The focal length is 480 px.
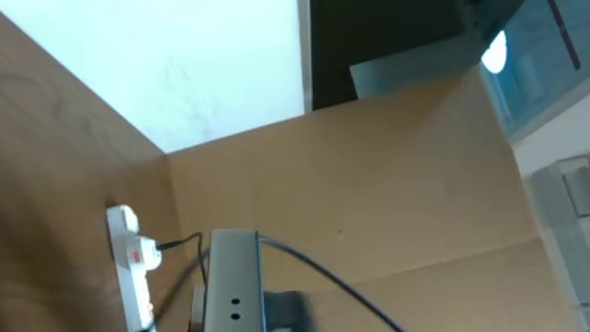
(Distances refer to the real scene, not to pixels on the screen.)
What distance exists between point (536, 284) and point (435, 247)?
21.2 cm

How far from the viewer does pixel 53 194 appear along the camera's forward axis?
56.8cm

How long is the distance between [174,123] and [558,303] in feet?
2.929

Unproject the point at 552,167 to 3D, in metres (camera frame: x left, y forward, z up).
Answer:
(-1.579, 3.155, -0.017)

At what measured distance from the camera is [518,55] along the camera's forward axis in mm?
3258

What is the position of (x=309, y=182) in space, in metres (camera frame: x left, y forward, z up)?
(-0.029, 1.139, -0.039)

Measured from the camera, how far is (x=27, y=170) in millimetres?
518

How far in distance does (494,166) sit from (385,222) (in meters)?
0.265

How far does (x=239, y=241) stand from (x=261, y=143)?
1071 mm

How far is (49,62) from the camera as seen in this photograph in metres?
0.663

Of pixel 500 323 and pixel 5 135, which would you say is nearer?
pixel 5 135

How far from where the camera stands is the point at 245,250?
103 mm

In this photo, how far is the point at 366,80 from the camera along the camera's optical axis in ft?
3.790

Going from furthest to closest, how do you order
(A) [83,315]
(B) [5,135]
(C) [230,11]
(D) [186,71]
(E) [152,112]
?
1. (E) [152,112]
2. (D) [186,71]
3. (C) [230,11]
4. (A) [83,315]
5. (B) [5,135]

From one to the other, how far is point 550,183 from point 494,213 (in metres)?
2.362

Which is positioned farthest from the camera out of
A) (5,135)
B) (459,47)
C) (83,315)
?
(459,47)

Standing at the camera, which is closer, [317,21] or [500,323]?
[317,21]

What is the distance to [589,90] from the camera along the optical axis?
1.882m

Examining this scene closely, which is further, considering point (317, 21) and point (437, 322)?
point (437, 322)

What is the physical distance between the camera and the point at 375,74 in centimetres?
115.2

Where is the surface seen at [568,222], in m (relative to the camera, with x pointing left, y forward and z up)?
(-1.619, 3.024, -0.341)

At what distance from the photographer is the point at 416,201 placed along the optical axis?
1.107m

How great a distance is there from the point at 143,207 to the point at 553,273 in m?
0.860
